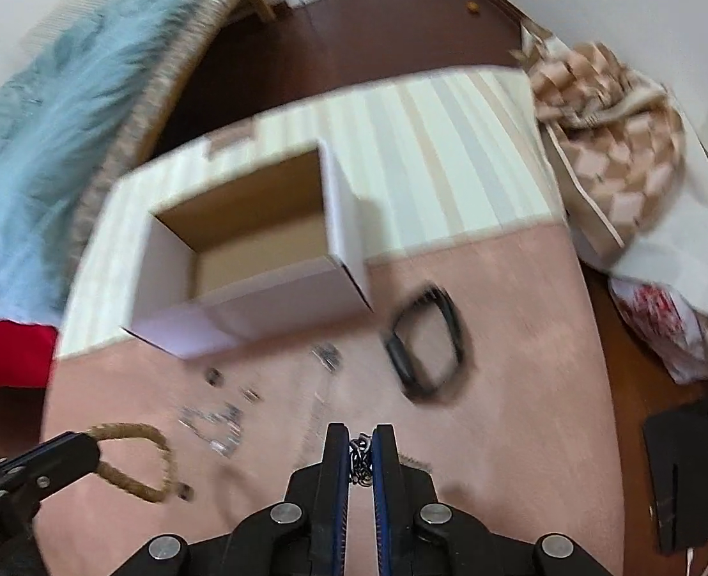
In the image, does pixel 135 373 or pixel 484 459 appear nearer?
pixel 484 459

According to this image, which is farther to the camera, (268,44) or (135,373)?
(268,44)

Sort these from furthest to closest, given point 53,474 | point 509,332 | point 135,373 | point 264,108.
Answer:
point 264,108 > point 135,373 > point 509,332 > point 53,474

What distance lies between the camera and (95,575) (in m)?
0.240

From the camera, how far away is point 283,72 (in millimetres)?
1454

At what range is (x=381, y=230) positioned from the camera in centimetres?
32.0

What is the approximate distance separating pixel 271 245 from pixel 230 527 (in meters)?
0.237

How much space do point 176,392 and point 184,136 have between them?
1.440 meters

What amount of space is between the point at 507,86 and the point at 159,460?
521 mm

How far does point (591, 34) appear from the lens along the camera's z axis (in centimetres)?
74.7

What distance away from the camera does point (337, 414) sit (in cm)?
25.7

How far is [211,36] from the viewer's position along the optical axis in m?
1.092

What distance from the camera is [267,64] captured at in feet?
5.093

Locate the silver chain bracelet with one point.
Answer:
[360,457]

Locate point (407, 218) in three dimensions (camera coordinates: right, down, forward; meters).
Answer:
(0.044, -0.057, 0.318)

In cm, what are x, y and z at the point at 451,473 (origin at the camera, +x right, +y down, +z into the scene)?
(6.0, 11.2, 21.7)

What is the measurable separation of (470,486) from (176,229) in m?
0.328

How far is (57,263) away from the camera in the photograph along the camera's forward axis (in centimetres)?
46.4
